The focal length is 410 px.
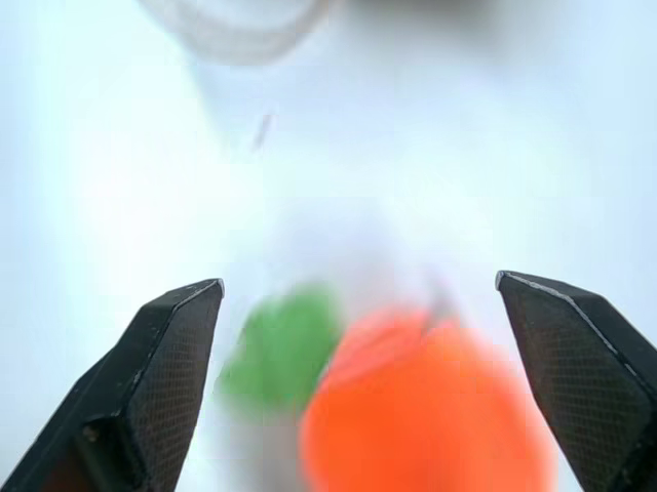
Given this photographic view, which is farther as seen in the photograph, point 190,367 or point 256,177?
point 256,177

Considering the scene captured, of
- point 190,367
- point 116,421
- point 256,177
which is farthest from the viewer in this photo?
point 256,177

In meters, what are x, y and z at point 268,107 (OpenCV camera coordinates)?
(-0.024, -0.061, 0.178)

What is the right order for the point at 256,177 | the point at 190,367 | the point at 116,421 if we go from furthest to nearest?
the point at 256,177 > the point at 190,367 > the point at 116,421

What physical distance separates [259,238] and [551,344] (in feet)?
0.35

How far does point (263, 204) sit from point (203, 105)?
53mm

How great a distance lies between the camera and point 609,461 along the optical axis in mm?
64

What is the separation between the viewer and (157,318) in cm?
7.2

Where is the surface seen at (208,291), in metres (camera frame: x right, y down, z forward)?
(-0.027, 0.011, 0.095)

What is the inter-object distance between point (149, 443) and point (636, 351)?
0.08 metres

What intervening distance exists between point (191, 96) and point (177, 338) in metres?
0.13

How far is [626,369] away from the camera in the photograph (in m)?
0.06

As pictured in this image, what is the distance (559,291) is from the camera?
3.11 inches

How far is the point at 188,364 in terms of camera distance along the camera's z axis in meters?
0.08

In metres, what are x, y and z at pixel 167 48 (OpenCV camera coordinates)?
(-0.068, -0.087, 0.176)

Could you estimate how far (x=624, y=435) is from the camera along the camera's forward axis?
6.1cm

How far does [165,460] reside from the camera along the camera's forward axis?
68 millimetres

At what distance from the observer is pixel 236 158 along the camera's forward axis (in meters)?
0.17

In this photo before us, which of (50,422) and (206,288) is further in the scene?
(206,288)

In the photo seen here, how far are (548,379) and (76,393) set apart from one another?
8.6 cm

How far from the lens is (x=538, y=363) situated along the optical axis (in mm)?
86

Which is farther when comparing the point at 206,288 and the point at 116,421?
the point at 206,288

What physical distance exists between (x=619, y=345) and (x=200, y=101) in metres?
0.17
